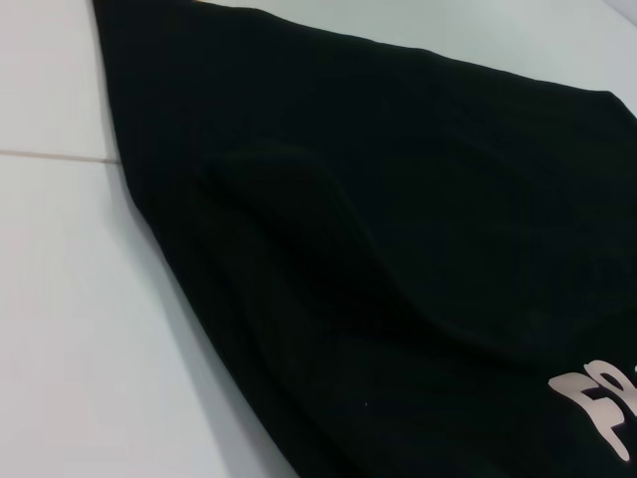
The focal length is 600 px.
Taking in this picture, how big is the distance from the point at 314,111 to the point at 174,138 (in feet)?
0.376

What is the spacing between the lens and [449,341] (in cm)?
27.0

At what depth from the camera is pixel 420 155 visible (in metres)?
0.411

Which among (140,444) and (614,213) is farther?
(614,213)

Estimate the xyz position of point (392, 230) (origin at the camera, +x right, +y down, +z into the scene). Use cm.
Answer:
(4.5, -0.7, 33.7)

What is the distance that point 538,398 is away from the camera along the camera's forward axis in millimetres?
272

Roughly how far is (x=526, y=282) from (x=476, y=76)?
251mm

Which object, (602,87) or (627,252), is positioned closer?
(627,252)

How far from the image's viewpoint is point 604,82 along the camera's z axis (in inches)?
27.14

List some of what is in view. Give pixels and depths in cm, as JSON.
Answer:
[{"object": "shirt", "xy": [398, 250], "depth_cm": 32.5}]

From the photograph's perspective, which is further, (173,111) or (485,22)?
(485,22)

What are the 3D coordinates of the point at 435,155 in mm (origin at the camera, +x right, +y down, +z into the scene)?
(85, -60, 418)

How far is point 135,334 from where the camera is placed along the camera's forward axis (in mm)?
232

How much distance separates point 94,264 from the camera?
0.811 feet

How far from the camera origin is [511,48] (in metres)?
0.649

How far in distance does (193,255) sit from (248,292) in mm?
32

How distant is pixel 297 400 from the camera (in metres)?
0.223

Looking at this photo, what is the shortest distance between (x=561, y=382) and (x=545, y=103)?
1.134 ft
